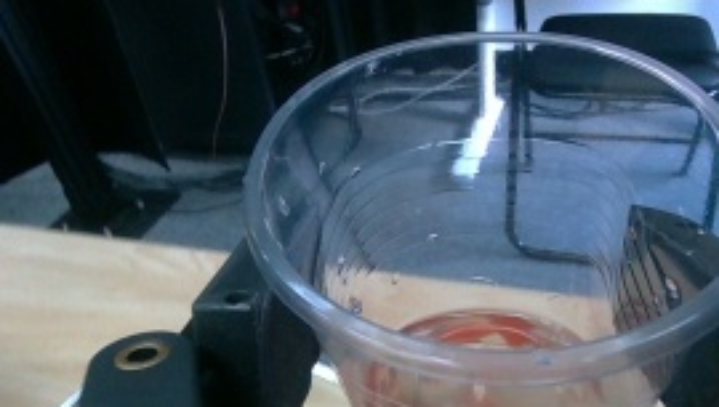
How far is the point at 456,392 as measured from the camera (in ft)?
0.200

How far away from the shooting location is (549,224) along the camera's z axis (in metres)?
0.129

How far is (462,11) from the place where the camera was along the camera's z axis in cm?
203.0

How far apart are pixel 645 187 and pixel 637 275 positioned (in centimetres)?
1.6

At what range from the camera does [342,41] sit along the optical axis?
156.3 centimetres

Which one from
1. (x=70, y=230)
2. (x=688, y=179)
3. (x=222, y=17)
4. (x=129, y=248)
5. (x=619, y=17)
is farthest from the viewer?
(x=70, y=230)

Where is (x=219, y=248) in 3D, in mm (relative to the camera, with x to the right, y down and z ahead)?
(-361, 120, 1553)

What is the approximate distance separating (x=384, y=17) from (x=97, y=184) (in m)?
1.114

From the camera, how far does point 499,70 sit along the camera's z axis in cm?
11.1

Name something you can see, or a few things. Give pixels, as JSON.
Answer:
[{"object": "clear plastic cup", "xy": [517, 344]}]

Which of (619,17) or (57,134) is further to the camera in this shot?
(57,134)

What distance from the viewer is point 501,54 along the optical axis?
109 millimetres

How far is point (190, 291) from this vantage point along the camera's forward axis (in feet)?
1.581

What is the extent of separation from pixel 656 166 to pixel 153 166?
1.766m

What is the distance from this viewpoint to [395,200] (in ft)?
0.418

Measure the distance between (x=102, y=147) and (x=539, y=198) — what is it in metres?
1.686

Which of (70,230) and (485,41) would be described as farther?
(70,230)

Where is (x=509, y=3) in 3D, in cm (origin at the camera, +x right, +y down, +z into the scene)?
(43.0, -56.8, 163.0)
